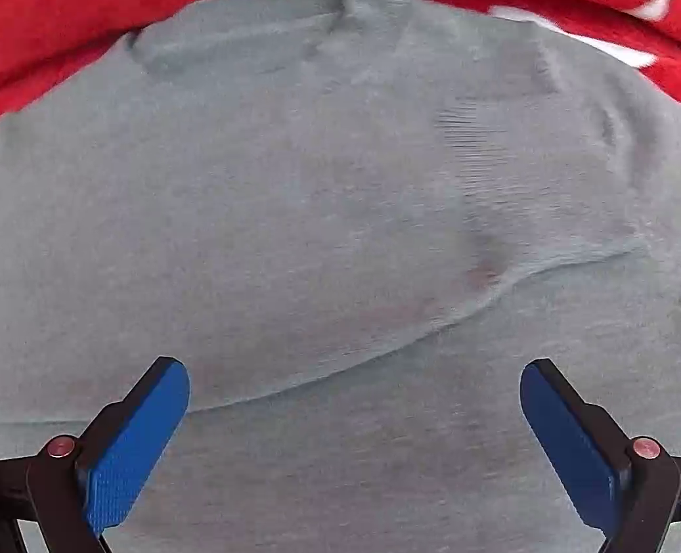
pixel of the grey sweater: (324, 217)
